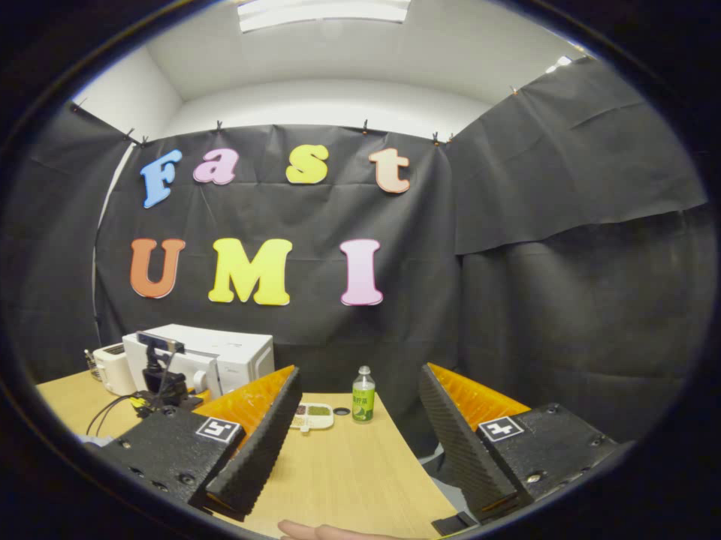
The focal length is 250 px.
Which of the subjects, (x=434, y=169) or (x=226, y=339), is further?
(x=434, y=169)

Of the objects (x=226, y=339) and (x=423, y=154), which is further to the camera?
(x=423, y=154)

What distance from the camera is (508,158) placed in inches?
27.05

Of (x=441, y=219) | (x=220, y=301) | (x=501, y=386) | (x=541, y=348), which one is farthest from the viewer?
(x=441, y=219)

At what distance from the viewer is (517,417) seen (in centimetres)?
6.5

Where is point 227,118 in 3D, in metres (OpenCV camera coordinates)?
(-0.758, -1.006, 0.967)

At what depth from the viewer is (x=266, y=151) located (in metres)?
0.983

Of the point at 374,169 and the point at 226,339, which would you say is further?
the point at 374,169

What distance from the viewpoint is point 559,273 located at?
502 millimetres

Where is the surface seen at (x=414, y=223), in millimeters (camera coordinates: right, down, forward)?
(235, -232, 1017)

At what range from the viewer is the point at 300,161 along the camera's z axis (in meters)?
1.008

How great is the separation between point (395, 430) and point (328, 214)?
932 millimetres

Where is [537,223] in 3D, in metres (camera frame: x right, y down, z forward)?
(0.547, -0.165, 0.586)

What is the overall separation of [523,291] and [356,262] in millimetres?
639

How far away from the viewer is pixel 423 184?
103.8 cm

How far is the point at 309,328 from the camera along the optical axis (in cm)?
90.9

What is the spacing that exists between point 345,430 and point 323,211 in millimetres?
928

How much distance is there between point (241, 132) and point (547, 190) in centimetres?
138.4

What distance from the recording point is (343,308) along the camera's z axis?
0.938m

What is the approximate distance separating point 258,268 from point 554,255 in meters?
1.056

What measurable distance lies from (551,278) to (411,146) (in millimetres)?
994

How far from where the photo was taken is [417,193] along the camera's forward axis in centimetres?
102.9

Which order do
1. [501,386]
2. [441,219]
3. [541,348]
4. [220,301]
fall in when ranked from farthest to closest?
[441,219] → [220,301] → [501,386] → [541,348]
